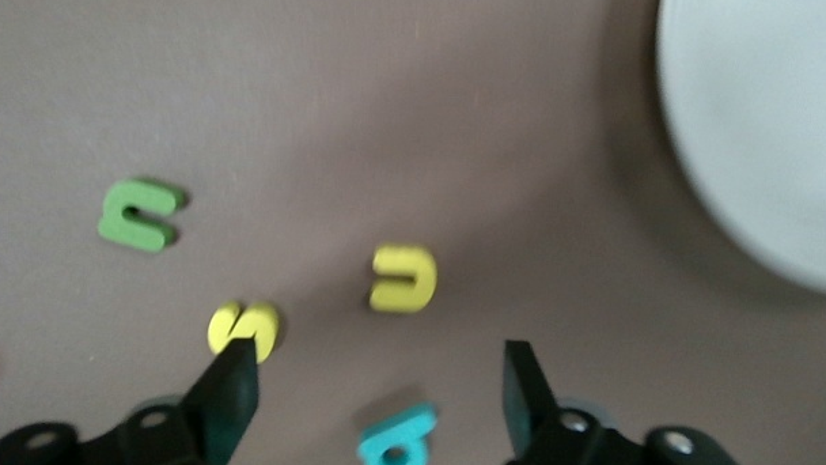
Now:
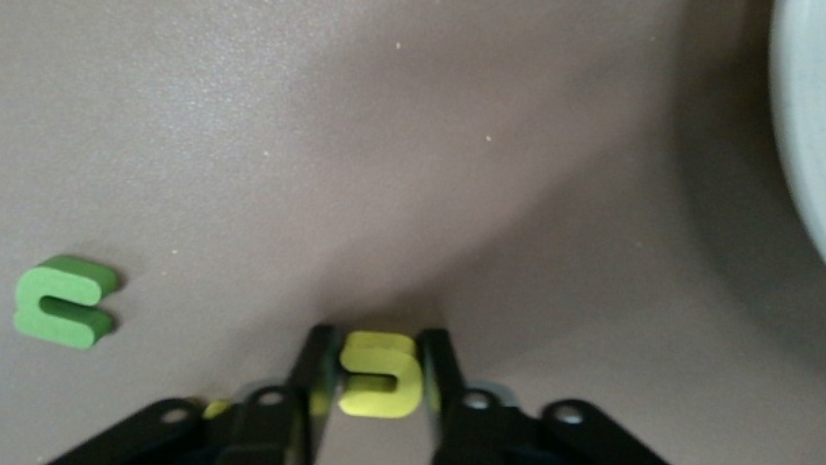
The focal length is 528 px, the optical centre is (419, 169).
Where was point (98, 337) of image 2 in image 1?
[167, 244]
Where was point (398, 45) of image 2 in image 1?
[422, 34]
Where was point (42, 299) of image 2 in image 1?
[125, 209]
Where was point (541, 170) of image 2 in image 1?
[516, 131]
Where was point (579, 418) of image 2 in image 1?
on the gripper
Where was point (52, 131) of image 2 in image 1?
[149, 76]
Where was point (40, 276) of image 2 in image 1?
[125, 189]
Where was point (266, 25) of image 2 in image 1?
[329, 11]
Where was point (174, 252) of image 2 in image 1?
[235, 178]
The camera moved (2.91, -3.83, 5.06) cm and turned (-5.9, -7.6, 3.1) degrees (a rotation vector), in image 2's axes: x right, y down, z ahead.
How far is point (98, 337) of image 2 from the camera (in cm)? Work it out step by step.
Match in image 1: (167, 244)
Lens distortion: small
Corrected for the turn = (167, 244) rotated by (5.9, 7.6, -3.1) degrees = (253, 198)
Disparity in x = 253 - 98 = 155 px
Pixels from centre = 253 - 419 = -166 px
Depth = (focal length * move right - pixels from centre * move ahead) / disparity = (528 * 2.91 - (-166) * 5.06) / 155 = (1536.48 - (-839.96)) / 155 = 2376.44 / 155 = 15.3 cm
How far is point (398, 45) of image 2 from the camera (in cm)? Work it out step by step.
Match in image 1: (422, 34)
Lens distortion: small
Corrected for the turn = (422, 34) rotated by (5.9, 7.6, -3.1) degrees = (485, -29)
Disparity in x = 485 - 398 = 87 px
Pixels from centre = 485 - 419 = 66 px
Depth = (focal length * move right - pixels from centre * move ahead) / disparity = (528 * 2.91 - 66 * 5.06) / 87 = (1536.48 - 333.96) / 87 = 1202.52 / 87 = 13.8 cm
